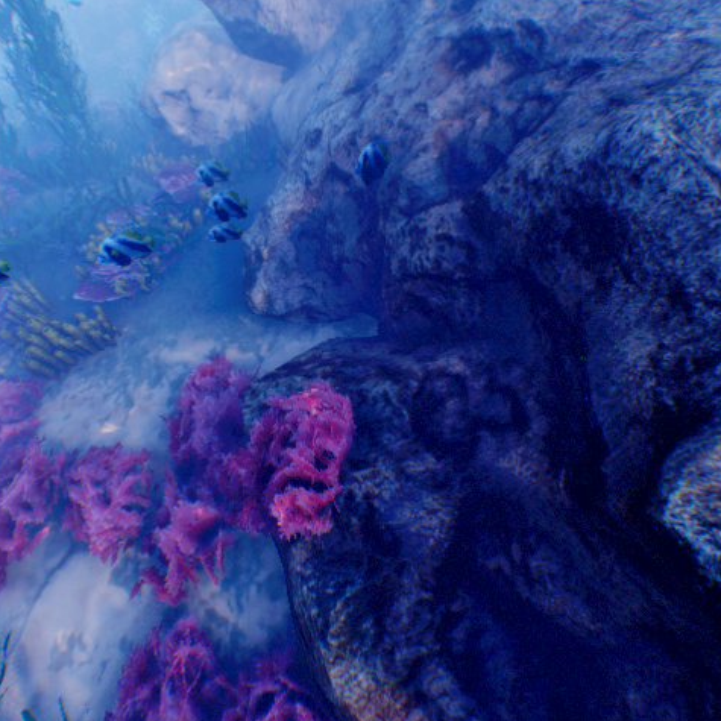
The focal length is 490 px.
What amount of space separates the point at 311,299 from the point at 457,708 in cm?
489

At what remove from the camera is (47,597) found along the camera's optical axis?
17.9 feet

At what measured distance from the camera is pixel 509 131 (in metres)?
5.24

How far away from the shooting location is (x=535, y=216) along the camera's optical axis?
13.4 ft

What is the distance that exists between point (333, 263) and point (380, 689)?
4877mm

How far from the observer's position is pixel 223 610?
16.6 feet

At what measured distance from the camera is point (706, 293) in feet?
9.93

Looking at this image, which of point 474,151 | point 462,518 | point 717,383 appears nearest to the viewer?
point 717,383

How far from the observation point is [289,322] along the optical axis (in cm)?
704

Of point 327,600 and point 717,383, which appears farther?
point 327,600

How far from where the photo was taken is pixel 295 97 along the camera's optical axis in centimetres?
928

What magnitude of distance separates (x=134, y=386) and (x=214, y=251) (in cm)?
285

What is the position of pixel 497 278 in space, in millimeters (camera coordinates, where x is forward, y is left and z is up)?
(4737, -1278, 805)

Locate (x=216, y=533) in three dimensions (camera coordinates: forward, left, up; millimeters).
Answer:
(5424, 1615, -1882)

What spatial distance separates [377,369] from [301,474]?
57.1 inches

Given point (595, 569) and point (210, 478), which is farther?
point (210, 478)

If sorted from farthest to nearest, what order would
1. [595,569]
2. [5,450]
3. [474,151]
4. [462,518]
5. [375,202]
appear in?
[5,450]
[375,202]
[474,151]
[462,518]
[595,569]

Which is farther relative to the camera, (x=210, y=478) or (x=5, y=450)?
(x=5, y=450)

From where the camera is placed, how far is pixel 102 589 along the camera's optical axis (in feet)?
17.6

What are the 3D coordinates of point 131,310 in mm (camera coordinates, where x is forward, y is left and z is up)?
(7985, 3979, 878)

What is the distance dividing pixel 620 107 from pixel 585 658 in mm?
4126

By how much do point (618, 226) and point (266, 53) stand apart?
9.46m

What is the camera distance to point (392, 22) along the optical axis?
284 inches
